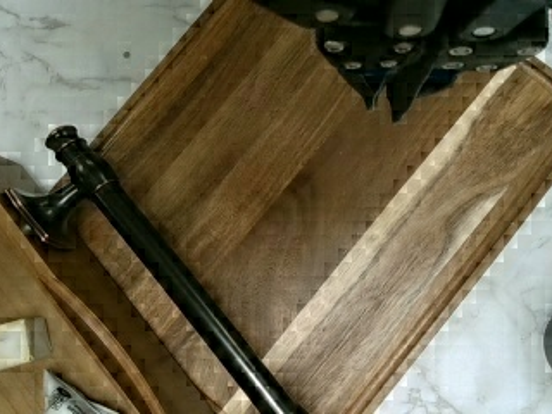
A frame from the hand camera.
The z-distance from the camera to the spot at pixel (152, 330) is 425 mm.
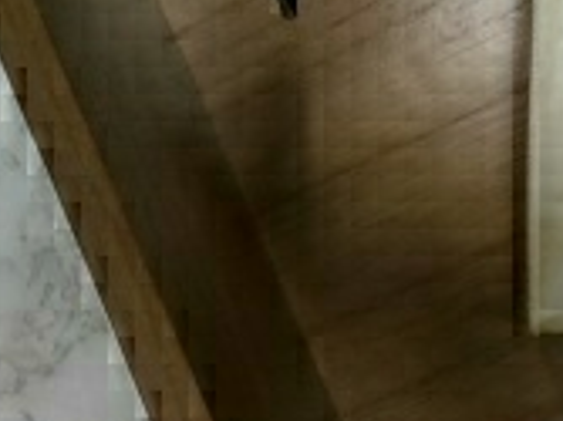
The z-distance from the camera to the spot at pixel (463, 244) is 218 mm.
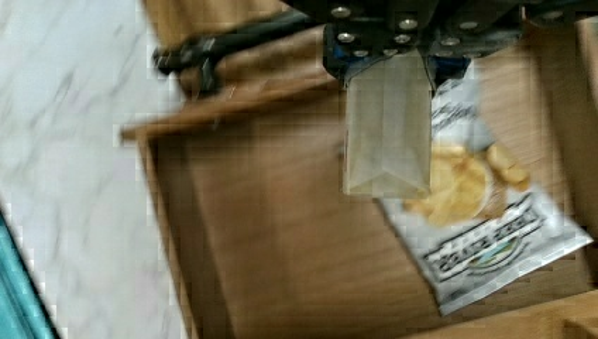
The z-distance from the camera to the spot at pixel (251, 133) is 413 mm.
